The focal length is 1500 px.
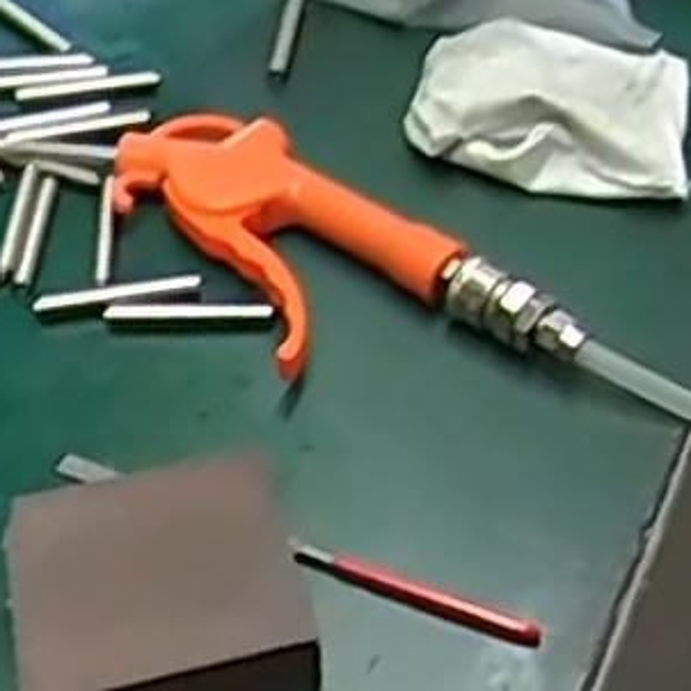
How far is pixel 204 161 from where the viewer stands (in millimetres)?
563

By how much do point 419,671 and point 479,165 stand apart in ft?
0.725

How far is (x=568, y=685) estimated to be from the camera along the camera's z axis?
1.409 feet

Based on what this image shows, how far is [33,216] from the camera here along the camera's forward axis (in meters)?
0.561

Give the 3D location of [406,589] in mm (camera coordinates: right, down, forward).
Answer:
(18, 72, 452)

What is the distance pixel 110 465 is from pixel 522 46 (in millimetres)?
248

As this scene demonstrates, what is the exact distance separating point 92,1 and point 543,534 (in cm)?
35.5

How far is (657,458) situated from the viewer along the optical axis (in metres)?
0.493

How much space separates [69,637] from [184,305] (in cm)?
15.8

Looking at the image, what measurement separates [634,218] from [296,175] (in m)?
0.131

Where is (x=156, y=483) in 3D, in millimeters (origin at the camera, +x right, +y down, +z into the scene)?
(-54, 40, 434)

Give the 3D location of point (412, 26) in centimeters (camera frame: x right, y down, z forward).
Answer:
(3.0, -14.3, 66.6)

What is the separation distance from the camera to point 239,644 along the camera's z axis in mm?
414

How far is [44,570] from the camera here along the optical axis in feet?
1.361

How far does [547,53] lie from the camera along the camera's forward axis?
604mm

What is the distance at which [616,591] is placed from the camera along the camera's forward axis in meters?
0.455

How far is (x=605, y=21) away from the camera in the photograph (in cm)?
64.5
